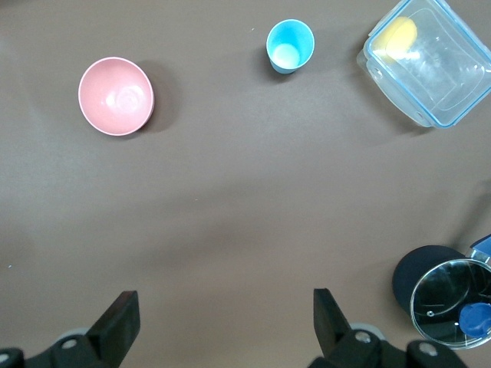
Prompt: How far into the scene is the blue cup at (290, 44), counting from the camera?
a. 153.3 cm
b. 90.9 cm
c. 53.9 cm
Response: c. 53.9 cm

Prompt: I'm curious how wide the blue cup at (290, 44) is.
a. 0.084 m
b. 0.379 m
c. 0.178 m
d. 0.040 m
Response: a. 0.084 m

